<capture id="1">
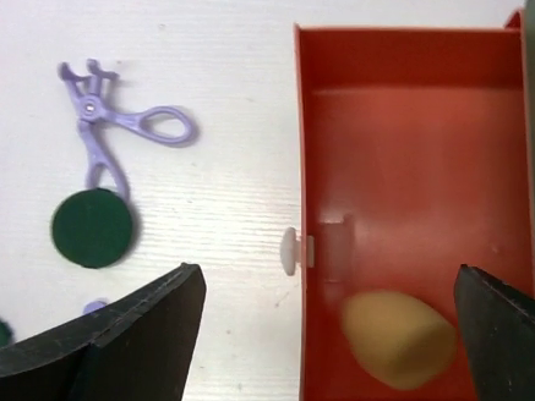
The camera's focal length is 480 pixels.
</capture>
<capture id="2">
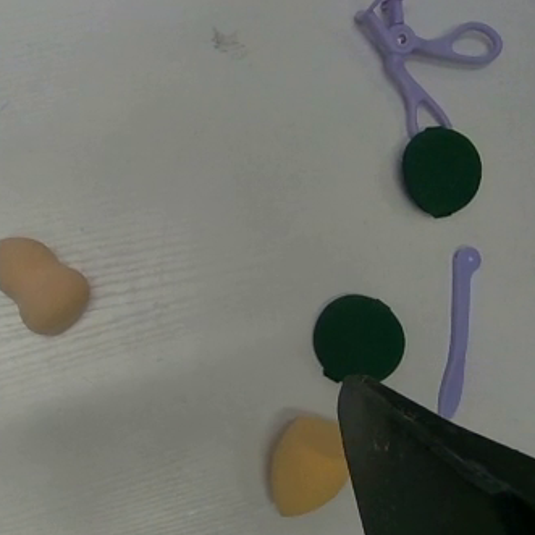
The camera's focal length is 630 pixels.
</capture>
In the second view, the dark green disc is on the right.
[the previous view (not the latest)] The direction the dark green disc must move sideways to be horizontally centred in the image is right.
